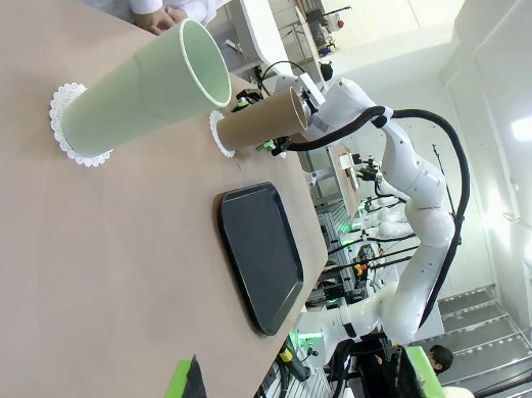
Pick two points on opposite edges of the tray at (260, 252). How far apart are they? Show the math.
Actual size ≈ 28.3 cm
Edge pixels: (240, 189), (285, 317)
Apparent size = √((285 - 240)² + (317 - 189)²) = 136 px
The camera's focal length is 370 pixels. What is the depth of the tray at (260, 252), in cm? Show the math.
Depth = focal length · actual size / apparent size = 370 · 28.3 / 136 = 77.0 cm
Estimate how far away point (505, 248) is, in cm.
432.2
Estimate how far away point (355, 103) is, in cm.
74.7
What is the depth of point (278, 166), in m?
1.083
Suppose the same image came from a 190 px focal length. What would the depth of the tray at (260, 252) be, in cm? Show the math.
Depth = focal length · actual size / apparent size = 190 · 28.3 / 136 = 39.5 cm
